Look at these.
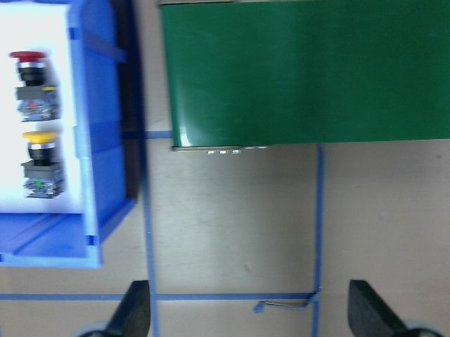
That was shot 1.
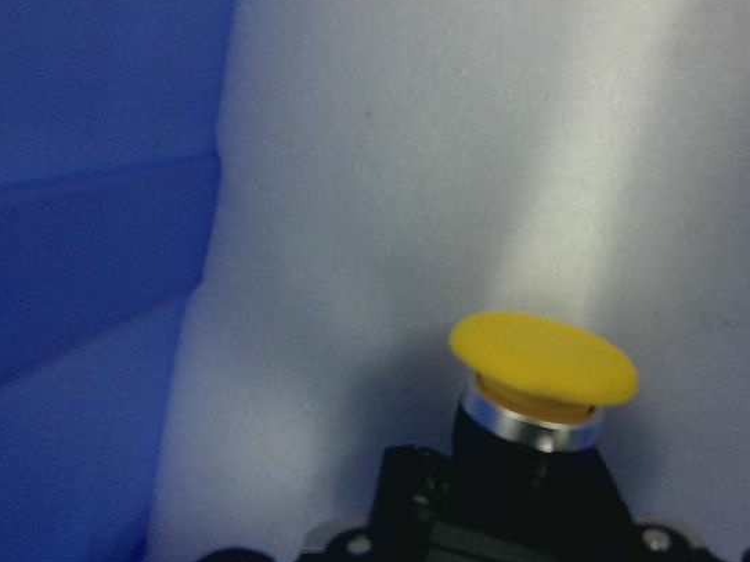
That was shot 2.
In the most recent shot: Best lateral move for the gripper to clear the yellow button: left.
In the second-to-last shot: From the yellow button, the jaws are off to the right as seen in the photo.
